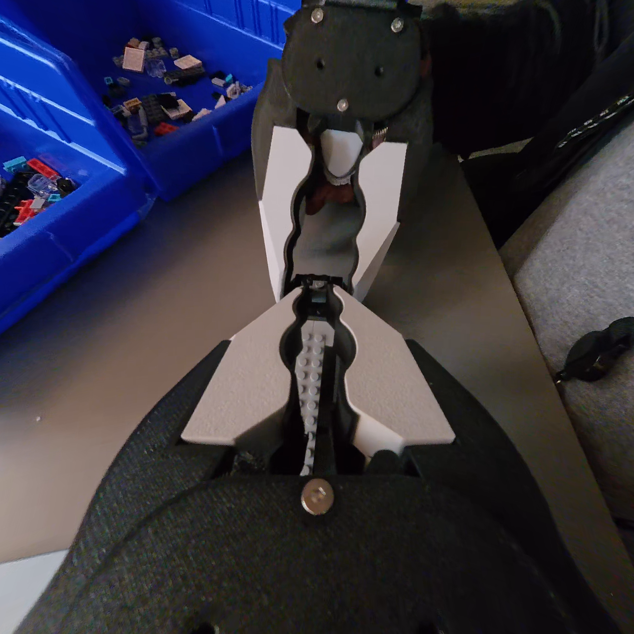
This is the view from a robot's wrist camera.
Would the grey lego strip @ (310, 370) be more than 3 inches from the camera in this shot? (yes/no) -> yes
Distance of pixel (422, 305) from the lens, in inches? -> approximately 8.2 inches
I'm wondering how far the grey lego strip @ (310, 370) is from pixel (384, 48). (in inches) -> approximately 6.9 inches
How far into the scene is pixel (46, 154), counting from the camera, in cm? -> approximately 22.1 centimetres
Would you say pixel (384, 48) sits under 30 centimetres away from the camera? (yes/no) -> yes
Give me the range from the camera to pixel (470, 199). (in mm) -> approximately 263 millimetres
